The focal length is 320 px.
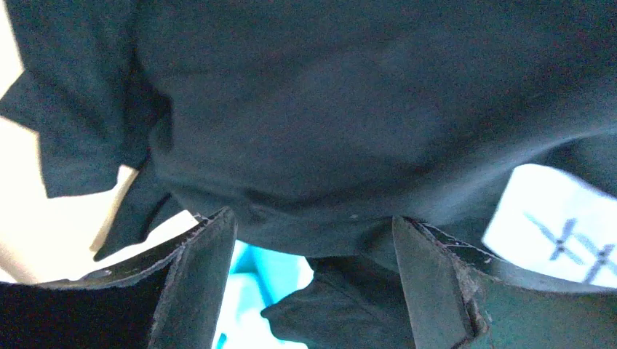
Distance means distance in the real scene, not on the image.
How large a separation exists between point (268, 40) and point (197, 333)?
13.2cm

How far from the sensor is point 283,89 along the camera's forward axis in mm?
152

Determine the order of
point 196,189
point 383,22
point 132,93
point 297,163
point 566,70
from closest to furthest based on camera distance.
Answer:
point 566,70 → point 383,22 → point 297,163 → point 196,189 → point 132,93

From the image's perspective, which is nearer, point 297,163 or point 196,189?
point 297,163

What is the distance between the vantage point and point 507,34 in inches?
4.53

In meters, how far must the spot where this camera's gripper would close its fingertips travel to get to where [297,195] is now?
0.019

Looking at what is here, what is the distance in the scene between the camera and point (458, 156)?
0.426 feet

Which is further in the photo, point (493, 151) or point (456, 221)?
point (456, 221)

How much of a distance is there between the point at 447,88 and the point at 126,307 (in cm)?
12.8

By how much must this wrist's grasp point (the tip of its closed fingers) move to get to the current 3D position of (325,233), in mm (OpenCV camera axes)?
(6, 12, 17)

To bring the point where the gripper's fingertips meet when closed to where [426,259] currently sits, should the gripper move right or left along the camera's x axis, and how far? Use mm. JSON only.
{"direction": "right", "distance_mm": 38}

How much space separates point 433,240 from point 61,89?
0.682ft

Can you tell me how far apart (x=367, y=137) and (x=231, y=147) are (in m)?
0.073

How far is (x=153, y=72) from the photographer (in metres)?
0.191

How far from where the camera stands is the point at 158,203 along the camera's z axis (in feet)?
0.781

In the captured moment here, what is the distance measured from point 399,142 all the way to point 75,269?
0.707ft

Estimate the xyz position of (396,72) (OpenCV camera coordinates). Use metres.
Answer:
(0.035, -0.043, 0.133)

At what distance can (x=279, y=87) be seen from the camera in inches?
6.07

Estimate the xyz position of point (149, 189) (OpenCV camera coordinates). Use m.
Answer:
(-0.122, 0.011, 0.233)

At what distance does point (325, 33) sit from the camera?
143 millimetres

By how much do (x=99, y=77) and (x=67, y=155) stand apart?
0.174ft

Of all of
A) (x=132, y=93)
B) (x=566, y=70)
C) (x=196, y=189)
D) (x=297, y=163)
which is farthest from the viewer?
(x=132, y=93)

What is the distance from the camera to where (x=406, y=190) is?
5.58 inches

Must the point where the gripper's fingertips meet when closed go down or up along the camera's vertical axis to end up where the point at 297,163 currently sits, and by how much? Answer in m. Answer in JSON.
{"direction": "up", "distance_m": 0.025}

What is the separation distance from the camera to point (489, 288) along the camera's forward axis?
6.9 cm

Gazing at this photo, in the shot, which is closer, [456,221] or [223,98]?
[456,221]

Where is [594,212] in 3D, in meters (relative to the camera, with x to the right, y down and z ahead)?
(0.107, 0.015, 0.119)
